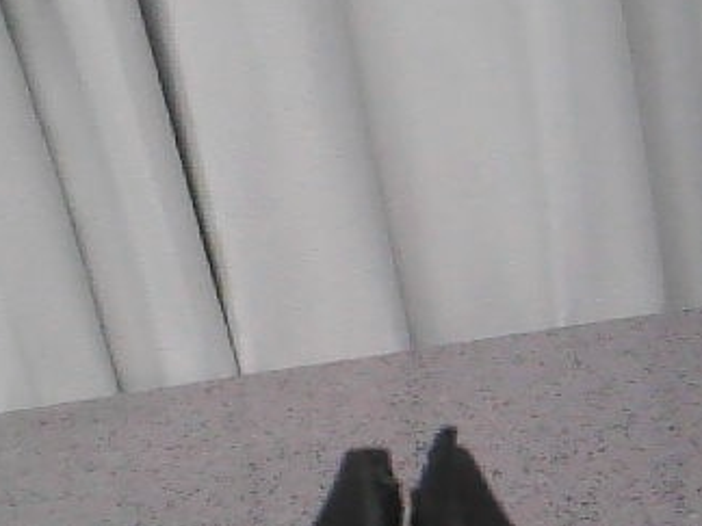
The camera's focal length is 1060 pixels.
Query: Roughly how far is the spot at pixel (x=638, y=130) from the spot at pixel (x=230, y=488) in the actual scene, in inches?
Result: 11.8 inches
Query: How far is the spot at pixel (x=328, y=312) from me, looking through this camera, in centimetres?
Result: 63.8 centimetres
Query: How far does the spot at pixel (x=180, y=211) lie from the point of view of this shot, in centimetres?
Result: 61.6 centimetres
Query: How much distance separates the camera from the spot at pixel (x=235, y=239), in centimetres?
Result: 62.0 centimetres
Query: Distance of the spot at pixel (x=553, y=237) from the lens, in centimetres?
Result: 61.6 centimetres
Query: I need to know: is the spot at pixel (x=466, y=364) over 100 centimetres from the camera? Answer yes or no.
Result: No
